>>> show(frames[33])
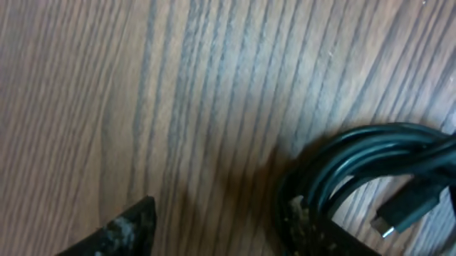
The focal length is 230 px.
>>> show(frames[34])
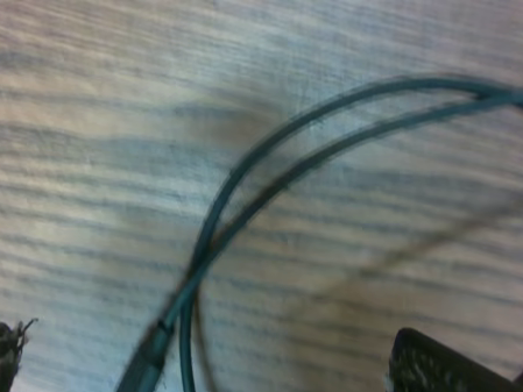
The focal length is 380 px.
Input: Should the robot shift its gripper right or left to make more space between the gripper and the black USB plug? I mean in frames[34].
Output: Right
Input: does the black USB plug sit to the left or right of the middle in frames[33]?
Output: Right
